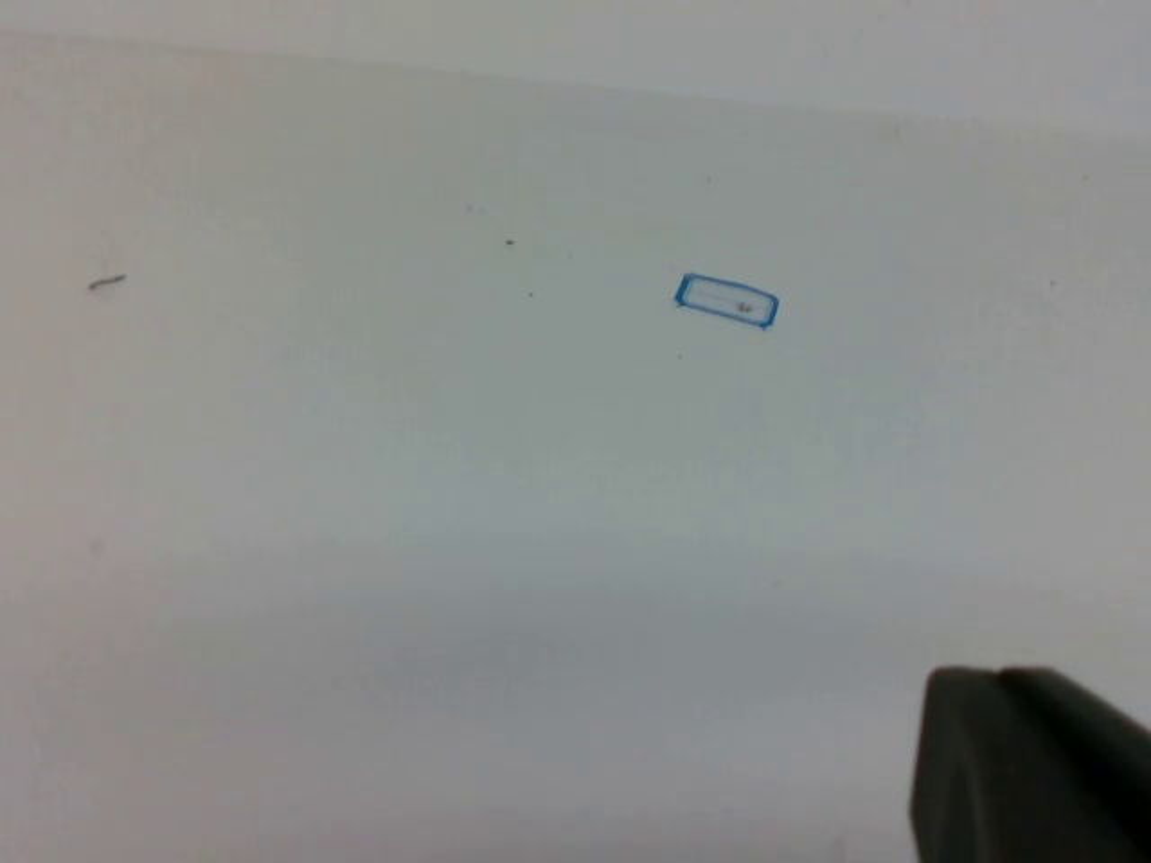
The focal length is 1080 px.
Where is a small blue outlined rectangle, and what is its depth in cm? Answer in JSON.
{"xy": [745, 304], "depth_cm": 41.4}
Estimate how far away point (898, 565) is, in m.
0.326
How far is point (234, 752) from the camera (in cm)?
25.7
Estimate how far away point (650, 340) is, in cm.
39.0
